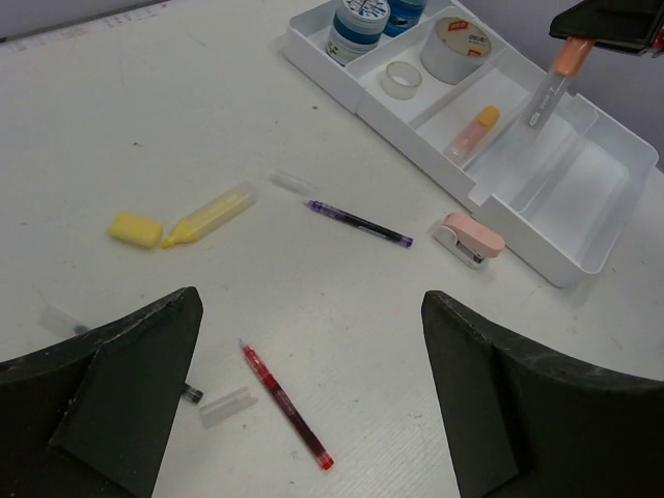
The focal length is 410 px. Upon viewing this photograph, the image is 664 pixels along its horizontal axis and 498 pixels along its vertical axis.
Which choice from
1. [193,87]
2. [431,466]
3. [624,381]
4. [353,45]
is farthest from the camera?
[353,45]

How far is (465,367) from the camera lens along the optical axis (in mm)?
104

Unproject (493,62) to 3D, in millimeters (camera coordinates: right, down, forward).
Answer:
(245, -275, 584)

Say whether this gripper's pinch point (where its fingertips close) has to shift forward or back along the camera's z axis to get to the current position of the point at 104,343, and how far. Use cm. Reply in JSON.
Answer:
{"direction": "back", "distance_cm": 5.7}

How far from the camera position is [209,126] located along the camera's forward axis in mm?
442

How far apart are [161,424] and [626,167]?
67.5 cm

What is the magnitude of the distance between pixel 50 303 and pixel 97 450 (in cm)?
29.7

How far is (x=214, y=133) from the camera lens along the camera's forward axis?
17.31 inches

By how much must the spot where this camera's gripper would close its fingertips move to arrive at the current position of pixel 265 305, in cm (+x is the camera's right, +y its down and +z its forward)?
(-4.8, 3.1, 21.7)

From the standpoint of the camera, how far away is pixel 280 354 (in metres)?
0.350

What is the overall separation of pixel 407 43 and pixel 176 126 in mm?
339

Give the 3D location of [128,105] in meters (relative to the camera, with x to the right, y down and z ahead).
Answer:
(-0.209, -0.157, 0.431)

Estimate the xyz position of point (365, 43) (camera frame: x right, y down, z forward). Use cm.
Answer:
(5.2, -26.0, 50.2)

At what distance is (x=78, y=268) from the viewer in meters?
0.344

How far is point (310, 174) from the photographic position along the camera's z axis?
444mm

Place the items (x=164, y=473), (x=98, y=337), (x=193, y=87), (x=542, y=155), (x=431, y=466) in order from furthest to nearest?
(x=542, y=155)
(x=193, y=87)
(x=431, y=466)
(x=164, y=473)
(x=98, y=337)

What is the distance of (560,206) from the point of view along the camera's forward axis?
504mm

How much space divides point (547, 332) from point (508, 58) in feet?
1.346

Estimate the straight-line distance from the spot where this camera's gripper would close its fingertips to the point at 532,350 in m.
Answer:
0.080

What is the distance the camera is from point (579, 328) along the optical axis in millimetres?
432

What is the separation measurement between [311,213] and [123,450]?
0.339 metres

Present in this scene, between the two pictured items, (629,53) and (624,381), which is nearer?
(624,381)

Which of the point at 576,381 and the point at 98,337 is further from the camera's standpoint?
the point at 98,337

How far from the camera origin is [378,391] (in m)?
0.354

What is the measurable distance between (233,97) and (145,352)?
0.421 m

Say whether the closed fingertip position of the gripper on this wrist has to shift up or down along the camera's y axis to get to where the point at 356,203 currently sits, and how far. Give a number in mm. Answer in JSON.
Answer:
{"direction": "up", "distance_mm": 69}
